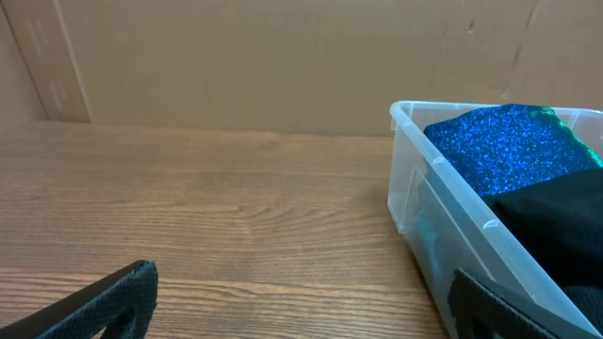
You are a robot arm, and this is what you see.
For this image, determine the depth of the point at (337, 244). (Unit: inches) Roughly is fine. Format: JSON
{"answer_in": 14}
depth from camera for the point at (560, 85)
(Unit: inches) Roughly is fine. Format: JSON
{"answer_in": 23}
Which of the point at (444, 212) and the point at (480, 56) is at the greater distance from the camera? Format: JSON
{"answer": "point at (480, 56)"}
Please report the distance between the lens and the point at (108, 106). (Unit: inches) Roughly is fine. Format: JSON
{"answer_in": 24}
